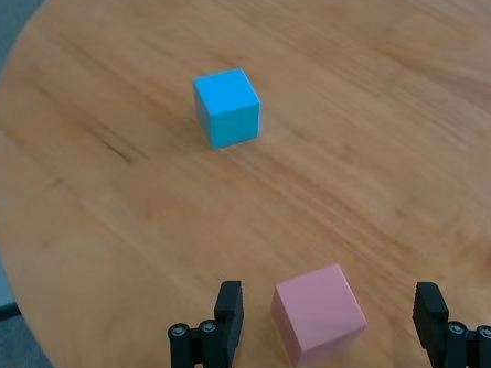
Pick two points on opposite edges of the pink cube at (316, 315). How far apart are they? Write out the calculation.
Physical span ≈ 3.0 cm
Edge pixels: (297, 277), (331, 345)
Apparent span = √((331 - 297)² + (345 - 277)²) = 76 px
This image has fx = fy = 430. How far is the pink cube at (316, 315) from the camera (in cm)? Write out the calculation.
Distance = focal length × physical span / apparent span = 430 × 3.0 / 76 = 17.0 cm
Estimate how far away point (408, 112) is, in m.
0.296
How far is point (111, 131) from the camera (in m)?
0.256
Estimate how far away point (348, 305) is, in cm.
17.8
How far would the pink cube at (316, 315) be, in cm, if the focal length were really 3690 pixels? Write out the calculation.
Distance = focal length × physical span / apparent span = 3690 × 3.0 / 76 = 145.7 cm
